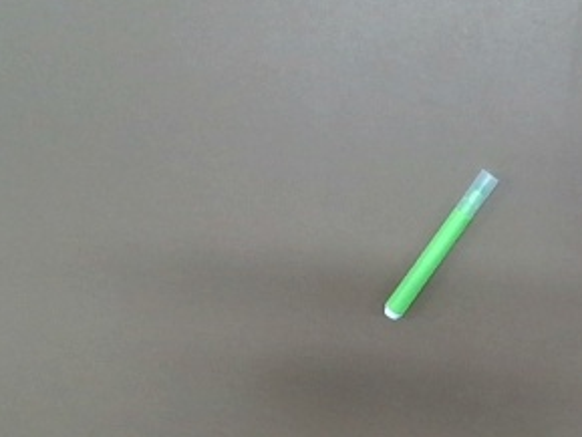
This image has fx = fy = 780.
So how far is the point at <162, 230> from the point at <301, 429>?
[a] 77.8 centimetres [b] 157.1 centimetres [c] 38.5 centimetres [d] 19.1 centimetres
d
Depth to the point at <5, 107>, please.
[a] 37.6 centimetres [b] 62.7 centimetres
b
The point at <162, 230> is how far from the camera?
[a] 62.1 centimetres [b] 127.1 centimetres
a
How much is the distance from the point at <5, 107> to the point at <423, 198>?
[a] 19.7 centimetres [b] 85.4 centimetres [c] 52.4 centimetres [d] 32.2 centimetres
d
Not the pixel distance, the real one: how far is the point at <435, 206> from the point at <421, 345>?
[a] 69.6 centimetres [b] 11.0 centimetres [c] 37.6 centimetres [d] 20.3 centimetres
b
